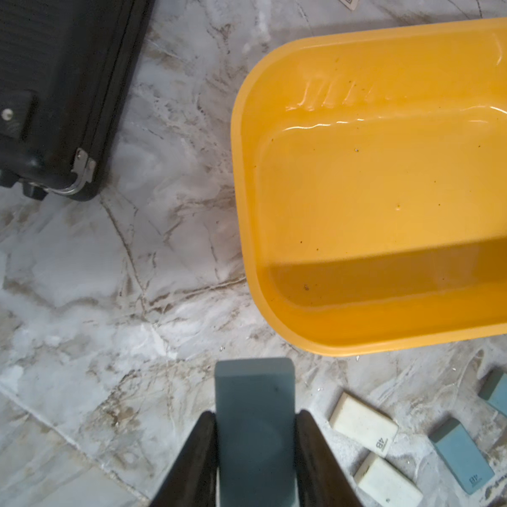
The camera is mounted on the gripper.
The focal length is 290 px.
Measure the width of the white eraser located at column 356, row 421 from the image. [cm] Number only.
2.4
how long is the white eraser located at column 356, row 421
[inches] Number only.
1.8
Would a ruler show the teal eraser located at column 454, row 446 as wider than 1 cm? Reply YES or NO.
YES
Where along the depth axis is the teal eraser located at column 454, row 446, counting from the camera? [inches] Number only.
8.2
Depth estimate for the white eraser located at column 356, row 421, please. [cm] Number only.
20.5
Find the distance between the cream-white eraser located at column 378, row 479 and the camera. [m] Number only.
0.205
